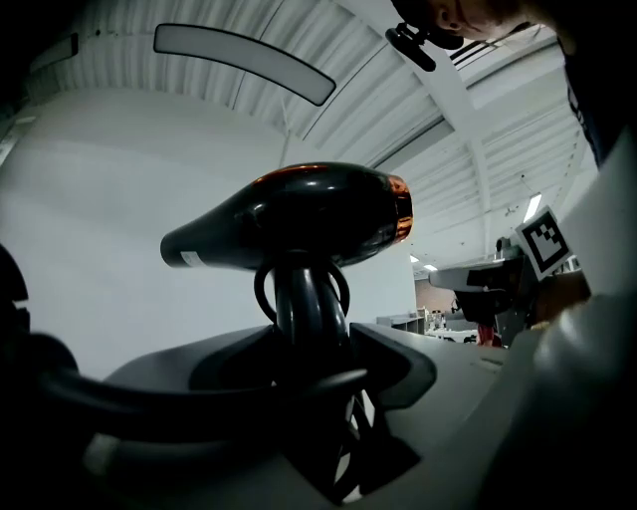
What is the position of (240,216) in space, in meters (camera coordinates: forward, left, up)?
(0.098, 0.056, 0.027)

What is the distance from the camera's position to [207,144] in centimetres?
70.8

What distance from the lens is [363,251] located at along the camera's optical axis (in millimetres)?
110

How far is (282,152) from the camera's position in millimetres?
1052

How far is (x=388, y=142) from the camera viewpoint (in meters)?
1.250

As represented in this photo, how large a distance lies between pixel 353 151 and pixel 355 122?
0.337 meters

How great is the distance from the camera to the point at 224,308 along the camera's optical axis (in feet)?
1.995

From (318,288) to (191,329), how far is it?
74.6 cm

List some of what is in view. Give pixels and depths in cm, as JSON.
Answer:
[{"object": "hair dryer", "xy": [298, 215], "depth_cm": 9.6}]

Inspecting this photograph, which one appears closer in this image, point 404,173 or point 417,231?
point 404,173

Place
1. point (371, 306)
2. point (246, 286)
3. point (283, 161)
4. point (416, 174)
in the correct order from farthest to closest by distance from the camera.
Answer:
point (416, 174) > point (371, 306) > point (283, 161) > point (246, 286)

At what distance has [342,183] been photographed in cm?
9.6

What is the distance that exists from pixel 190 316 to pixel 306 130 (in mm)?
1642

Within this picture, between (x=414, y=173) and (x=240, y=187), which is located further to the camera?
(x=414, y=173)

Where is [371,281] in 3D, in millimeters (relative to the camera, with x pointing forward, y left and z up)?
(1273, -469, -244)

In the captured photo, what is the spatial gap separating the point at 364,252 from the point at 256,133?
4.514 feet

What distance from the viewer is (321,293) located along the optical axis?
10.1 cm

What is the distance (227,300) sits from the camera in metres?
0.625
